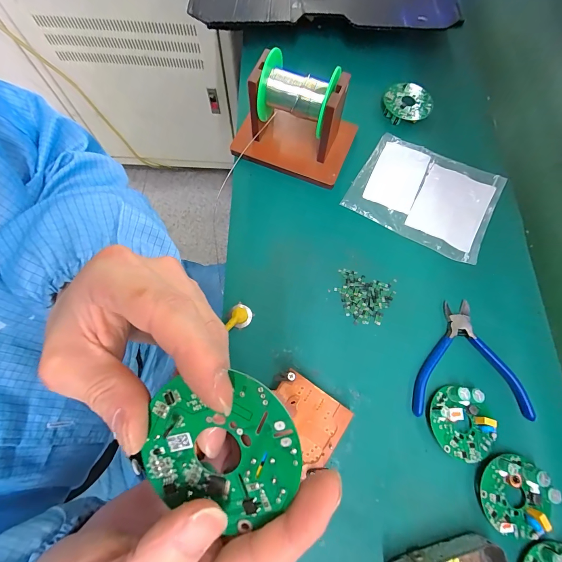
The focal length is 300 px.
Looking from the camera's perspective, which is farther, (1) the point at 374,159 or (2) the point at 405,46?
(2) the point at 405,46

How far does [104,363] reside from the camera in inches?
5.28

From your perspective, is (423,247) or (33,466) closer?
(33,466)

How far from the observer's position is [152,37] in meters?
0.727

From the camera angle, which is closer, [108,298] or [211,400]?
[211,400]

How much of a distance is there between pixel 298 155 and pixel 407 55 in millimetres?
213

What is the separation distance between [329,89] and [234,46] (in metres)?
0.568

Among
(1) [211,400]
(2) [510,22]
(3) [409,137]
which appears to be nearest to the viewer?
(1) [211,400]

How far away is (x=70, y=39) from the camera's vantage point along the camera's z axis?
733mm

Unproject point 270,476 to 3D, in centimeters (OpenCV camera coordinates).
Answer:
(-0.4, 7.5, 11.6)

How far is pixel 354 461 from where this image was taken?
282mm

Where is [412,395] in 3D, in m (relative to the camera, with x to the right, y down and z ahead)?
(0.128, 0.111, 0.295)

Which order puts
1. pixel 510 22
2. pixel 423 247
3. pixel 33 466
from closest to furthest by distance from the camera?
pixel 33 466, pixel 423 247, pixel 510 22

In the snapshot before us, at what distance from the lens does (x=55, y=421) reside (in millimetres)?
235

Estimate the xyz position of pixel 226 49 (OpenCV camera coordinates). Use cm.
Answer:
(-13.2, -55.7, 73.0)

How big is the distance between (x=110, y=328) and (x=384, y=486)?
0.900ft

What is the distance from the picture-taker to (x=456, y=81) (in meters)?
0.430

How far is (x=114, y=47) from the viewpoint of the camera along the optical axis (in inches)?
29.58

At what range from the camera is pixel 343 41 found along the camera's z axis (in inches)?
17.27

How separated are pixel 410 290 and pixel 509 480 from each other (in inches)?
7.34

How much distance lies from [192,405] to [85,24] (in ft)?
3.172

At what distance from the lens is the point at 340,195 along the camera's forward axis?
1.211 ft

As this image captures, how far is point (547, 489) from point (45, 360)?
38.2cm
